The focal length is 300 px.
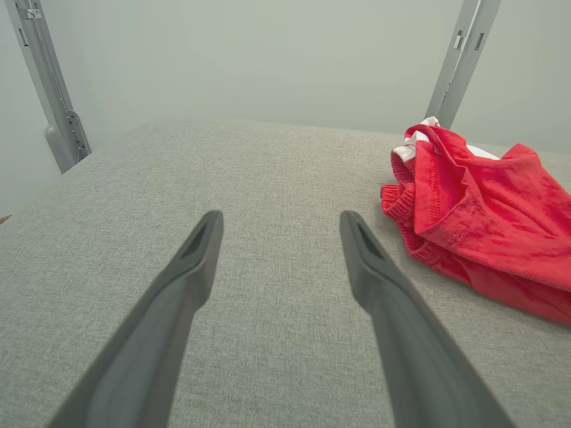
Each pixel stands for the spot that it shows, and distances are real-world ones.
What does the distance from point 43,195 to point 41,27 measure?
24.69 inches

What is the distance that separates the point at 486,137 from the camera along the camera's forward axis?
0.773 meters

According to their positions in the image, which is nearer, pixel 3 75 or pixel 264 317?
pixel 264 317

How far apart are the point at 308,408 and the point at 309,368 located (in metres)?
0.022

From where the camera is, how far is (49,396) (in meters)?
0.163

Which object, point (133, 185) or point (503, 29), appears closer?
point (133, 185)

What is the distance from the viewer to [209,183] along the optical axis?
32.2 cm

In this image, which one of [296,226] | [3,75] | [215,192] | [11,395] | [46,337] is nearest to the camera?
[11,395]

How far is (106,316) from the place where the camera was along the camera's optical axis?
0.201 meters

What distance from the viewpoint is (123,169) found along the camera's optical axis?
0.346 metres

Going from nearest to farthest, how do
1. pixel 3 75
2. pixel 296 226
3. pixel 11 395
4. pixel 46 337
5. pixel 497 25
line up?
pixel 11 395, pixel 46 337, pixel 296 226, pixel 3 75, pixel 497 25

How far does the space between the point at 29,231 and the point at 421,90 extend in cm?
79.7

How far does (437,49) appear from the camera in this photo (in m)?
0.660

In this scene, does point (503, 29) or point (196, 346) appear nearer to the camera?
point (196, 346)

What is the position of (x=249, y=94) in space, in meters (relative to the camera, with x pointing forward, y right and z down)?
(0.747, -0.093, -0.311)

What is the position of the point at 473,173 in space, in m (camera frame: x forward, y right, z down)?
(0.245, 0.152, -0.033)

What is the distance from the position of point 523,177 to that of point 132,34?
0.817 meters

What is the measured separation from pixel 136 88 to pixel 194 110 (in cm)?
16.4

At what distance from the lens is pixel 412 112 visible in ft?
2.462

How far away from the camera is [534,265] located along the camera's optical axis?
20.4 cm

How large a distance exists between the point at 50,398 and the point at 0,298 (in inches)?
3.86

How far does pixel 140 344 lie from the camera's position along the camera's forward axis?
6.1 centimetres

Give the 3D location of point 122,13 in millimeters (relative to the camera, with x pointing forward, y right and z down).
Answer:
(642, -385, -475)
